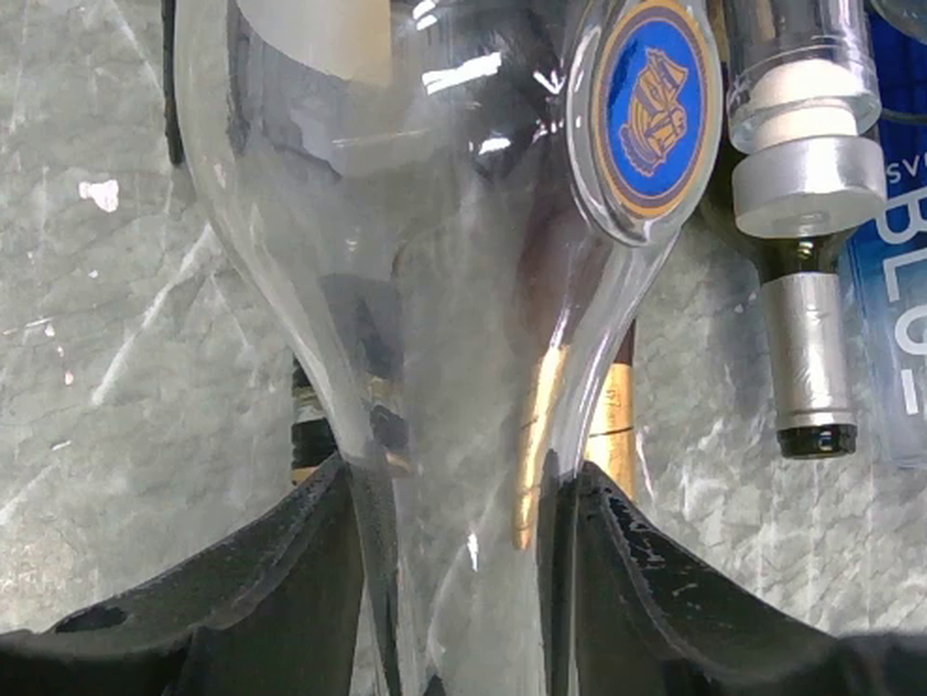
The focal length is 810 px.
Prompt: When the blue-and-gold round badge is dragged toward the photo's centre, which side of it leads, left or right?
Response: left

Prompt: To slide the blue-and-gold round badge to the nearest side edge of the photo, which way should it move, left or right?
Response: right

